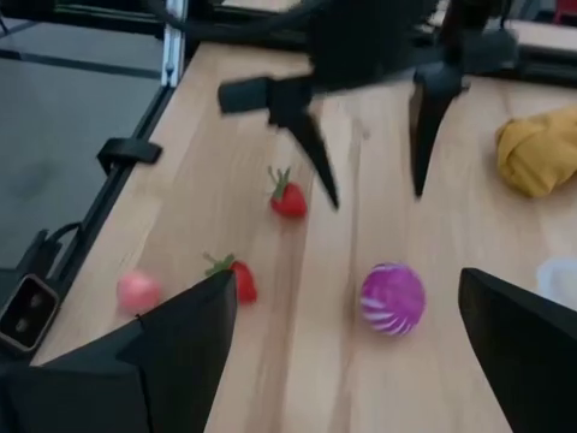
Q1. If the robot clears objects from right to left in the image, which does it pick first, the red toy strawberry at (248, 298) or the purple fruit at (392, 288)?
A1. the purple fruit

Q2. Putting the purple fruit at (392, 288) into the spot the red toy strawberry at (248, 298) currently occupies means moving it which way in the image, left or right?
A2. left

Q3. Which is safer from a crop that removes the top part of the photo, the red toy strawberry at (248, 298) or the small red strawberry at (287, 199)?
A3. the red toy strawberry

